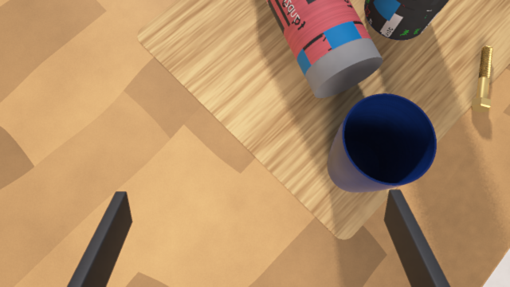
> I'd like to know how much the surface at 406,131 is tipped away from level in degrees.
~85 deg
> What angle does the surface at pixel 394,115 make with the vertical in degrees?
~5 deg
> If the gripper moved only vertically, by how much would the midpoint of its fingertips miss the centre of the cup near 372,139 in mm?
~88 mm
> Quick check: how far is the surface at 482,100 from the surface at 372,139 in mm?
~91 mm
